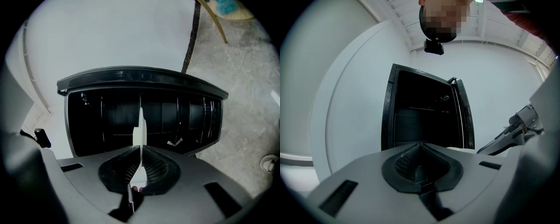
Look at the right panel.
**Question:** Tell me if the spot at pixel (x=414, y=56) is beyond 0.9 m from the camera.
A. Yes
B. No
**Answer:** A

**Question:** What distance is there between the spot at pixel (x=364, y=101) and the spot at pixel (x=414, y=56)?
A. 1.58 m
B. 3.38 m
C. 2.31 m
**Answer:** A

**Question:** Measure the spot at pixel (x=459, y=122) to the spot at pixel (x=372, y=76), straight line.
A. 1.61 m
B. 0.79 m
**Answer:** B

**Question:** Using depth, how far is the spot at pixel (x=370, y=59) from the spot at pixel (x=390, y=67)?
A. 0.29 m
B. 0.41 m
**Answer:** A

**Question:** Which lies at a shorter distance from the camera: the spot at pixel (x=390, y=67) or the spot at pixel (x=370, y=59)?
A. the spot at pixel (x=370, y=59)
B. the spot at pixel (x=390, y=67)
**Answer:** A

**Question:** Would you say the spot at pixel (x=459, y=122) or the spot at pixel (x=372, y=76) is farther from the camera?
A. the spot at pixel (x=459, y=122)
B. the spot at pixel (x=372, y=76)
**Answer:** B

**Question:** From where this photo was taken, how far away is the spot at pixel (x=364, y=101)?
A. 0.21 m
B. 0.10 m
C. 0.96 m
D. 0.45 m
**Answer:** D

